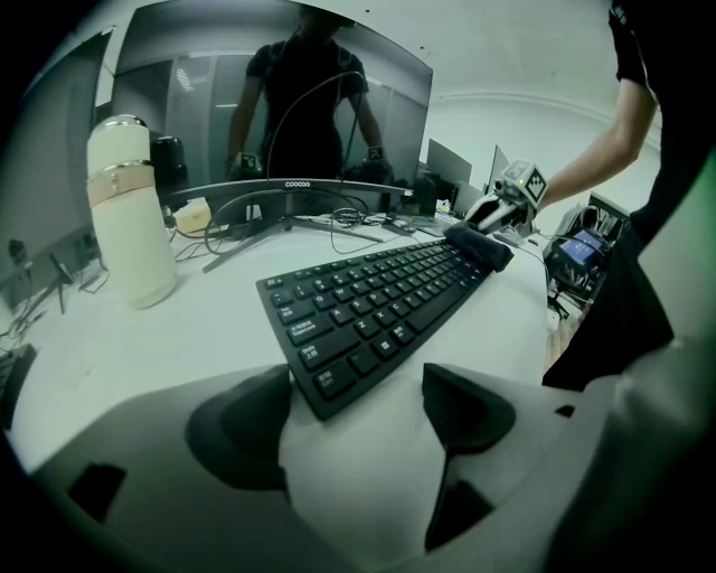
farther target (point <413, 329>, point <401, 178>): Point <401, 178>.
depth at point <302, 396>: 97mm.
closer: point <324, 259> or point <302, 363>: Point <302, 363>.
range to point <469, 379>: 54mm.
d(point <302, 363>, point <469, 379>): 98mm.
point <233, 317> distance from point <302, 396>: 103mm.
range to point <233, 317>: 139mm.
